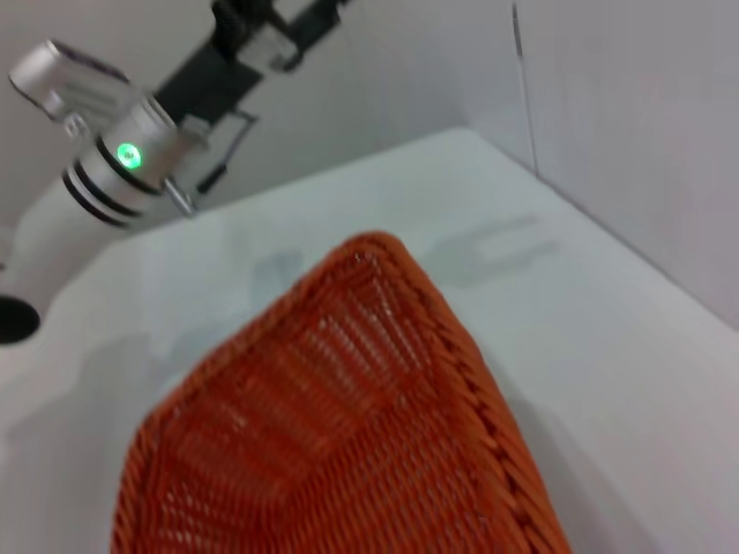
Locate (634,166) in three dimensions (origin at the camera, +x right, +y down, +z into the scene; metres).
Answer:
(0.176, -0.077, 0.482)

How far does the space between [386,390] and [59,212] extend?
23.4 centimetres

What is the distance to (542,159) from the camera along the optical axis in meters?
0.630

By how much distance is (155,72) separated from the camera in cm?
88.2

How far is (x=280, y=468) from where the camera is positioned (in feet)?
1.464

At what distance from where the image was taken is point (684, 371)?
16.83 inches

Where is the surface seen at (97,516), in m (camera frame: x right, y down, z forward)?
(-0.179, 0.152, 0.451)

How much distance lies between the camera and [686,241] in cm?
45.3

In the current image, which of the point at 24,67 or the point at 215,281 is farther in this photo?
the point at 215,281

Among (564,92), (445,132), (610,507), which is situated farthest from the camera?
(445,132)

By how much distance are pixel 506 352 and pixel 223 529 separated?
0.215 meters

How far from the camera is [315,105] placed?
3.153 feet

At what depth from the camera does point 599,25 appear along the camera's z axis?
0.463 m

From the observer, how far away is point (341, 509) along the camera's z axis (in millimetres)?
411

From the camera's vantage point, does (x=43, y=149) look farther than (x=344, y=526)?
Yes

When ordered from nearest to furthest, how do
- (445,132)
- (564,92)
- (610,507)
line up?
(610,507)
(564,92)
(445,132)

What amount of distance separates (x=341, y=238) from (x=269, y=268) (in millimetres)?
75

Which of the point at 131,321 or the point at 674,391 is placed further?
the point at 131,321

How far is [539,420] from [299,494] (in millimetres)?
154

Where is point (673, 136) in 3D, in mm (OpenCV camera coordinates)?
(179, -86, 426)

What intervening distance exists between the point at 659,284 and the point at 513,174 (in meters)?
0.238

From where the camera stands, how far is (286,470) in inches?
17.58

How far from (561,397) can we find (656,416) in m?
0.055
